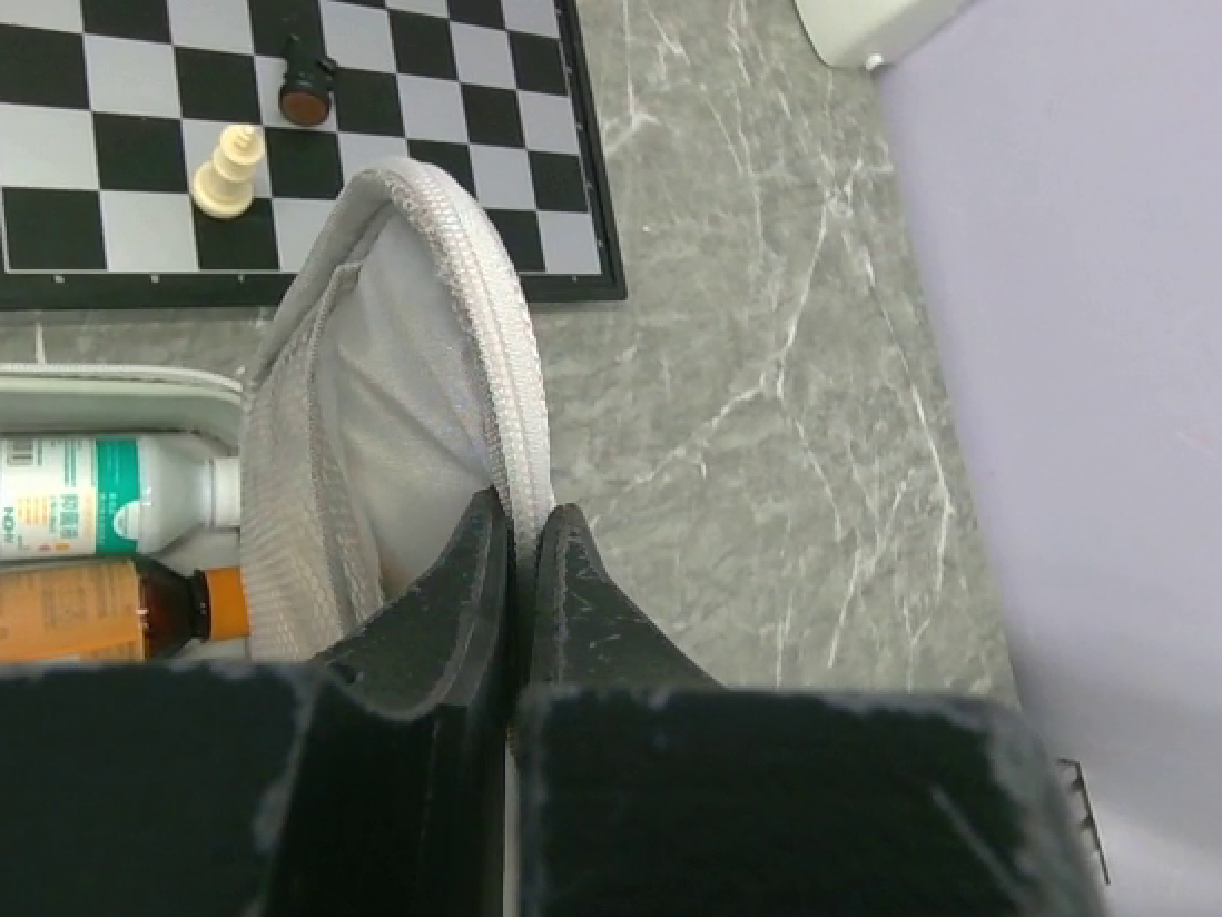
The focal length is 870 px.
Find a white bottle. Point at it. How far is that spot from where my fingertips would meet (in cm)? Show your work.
Where the fingertips would meet: at (538, 519), depth ≈ 14.9 cm
White bottle: at (45, 497), depth ≈ 30.6 cm
Forward = object depth - fingertip depth = 30.6 - 14.9 = 15.7 cm
Right of the fingertips ≈ -18.1 cm
Down from the fingertips ≈ 1.1 cm
Total distance = √(forward² + right² + down²) = √(15.7² + (-18.1)² + 1.1²) = 24.0 cm
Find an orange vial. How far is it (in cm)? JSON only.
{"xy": [123, 608], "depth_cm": 31.4}
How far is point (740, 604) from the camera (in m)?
0.529
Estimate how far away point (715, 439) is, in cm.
54.2
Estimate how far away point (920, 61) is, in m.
0.702
